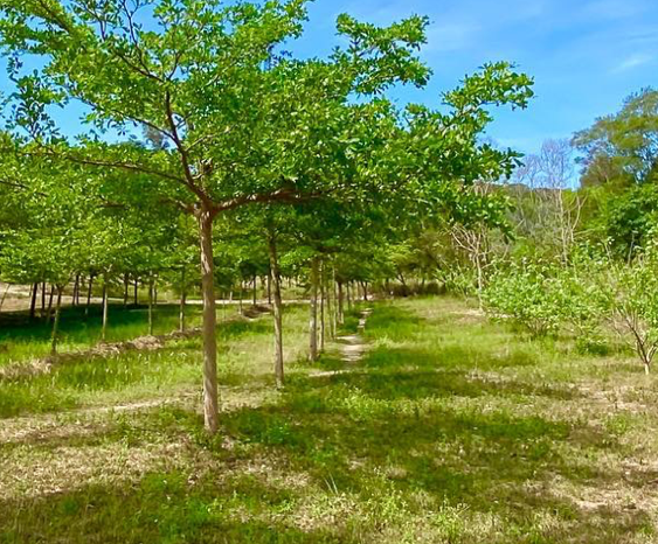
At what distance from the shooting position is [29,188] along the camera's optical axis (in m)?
10.7

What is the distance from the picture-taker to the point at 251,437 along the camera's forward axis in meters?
12.8

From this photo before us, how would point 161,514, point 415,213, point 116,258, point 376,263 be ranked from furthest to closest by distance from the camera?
point 376,263, point 116,258, point 415,213, point 161,514

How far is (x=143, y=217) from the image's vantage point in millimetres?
13032

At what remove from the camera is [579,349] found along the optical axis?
91.5 ft

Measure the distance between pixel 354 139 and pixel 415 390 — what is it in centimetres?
1024

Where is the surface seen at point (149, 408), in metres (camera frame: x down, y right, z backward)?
(2.91, -4.18, -15.29)

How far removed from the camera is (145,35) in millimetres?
9388

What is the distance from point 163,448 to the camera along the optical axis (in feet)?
38.8

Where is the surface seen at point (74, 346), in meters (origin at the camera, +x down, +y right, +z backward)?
(2.93, -11.01, -28.02)

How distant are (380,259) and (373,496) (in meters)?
17.8

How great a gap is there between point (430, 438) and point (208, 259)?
5.31m

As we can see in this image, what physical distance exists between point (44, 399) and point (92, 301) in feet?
174

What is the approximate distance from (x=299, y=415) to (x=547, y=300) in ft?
46.4

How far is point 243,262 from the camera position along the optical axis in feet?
81.0

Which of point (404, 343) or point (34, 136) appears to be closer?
point (34, 136)

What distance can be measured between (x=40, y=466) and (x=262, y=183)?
18.6 feet

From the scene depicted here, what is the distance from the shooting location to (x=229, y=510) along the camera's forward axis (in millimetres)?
9104

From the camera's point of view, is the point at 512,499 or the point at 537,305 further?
the point at 537,305

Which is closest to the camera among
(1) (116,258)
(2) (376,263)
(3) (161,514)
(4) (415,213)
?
(3) (161,514)

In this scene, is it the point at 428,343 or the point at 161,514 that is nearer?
the point at 161,514

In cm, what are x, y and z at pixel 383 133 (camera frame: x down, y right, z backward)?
(-216, 75, -998)

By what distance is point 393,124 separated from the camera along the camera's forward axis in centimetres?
1003
